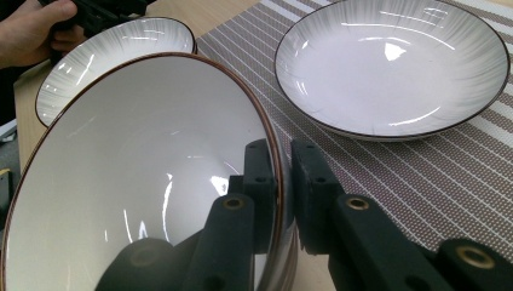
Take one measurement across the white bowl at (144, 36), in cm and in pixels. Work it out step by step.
Real size: about 18.4 cm
Edge pixels: (37, 97), (183, 24)
Size in pixels = sqrt((183 - 37)^2 + (97 - 24)^2) = 163 px
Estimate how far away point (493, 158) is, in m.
0.19
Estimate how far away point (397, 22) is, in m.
0.27
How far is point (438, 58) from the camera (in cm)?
23.7
